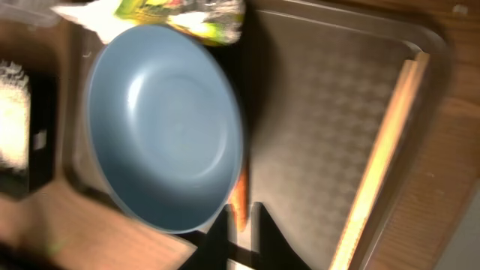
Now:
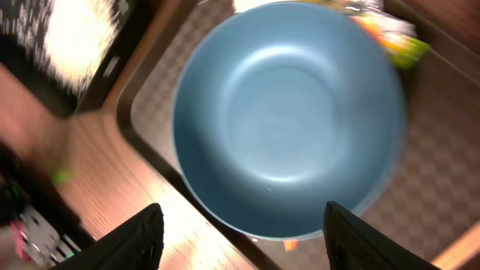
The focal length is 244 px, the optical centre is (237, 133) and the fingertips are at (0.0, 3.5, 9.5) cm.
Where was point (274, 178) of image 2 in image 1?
[198, 174]
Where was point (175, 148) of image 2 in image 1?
[112, 188]
